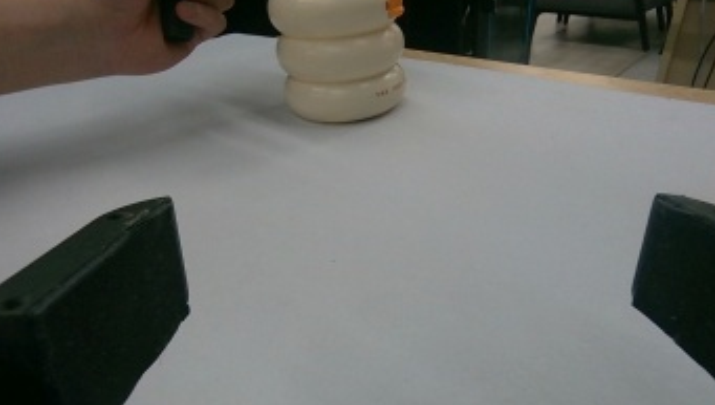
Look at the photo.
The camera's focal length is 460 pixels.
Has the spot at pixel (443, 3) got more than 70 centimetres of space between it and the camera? yes
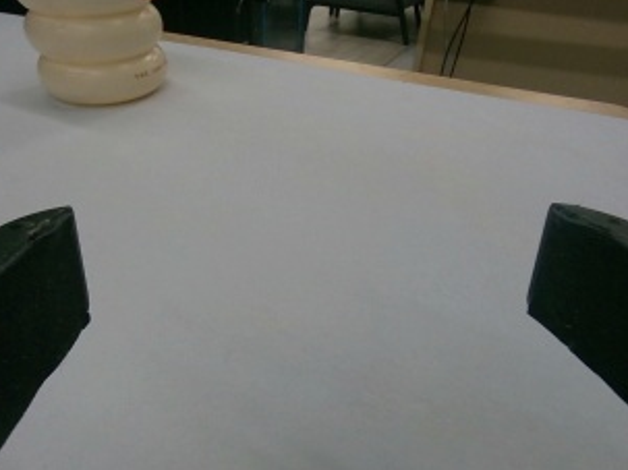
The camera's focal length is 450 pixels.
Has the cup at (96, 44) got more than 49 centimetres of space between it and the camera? no
